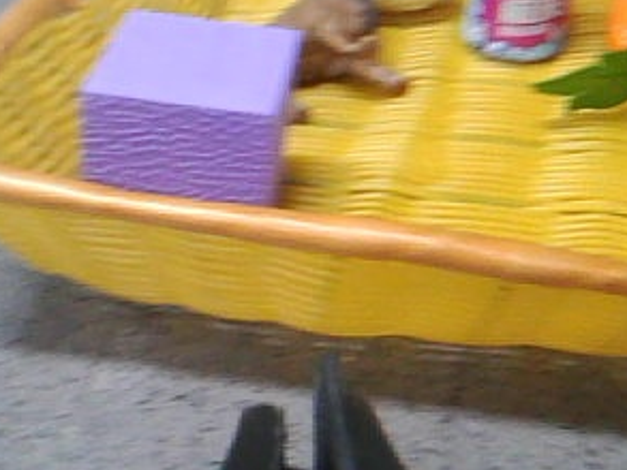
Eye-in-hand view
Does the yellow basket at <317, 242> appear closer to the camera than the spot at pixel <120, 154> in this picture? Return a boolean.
true
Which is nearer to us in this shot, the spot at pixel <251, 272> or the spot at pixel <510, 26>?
spot at pixel <251, 272>
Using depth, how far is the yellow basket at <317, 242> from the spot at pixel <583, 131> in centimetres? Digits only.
20
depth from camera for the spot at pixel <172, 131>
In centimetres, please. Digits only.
32
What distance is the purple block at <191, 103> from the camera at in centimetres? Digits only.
31
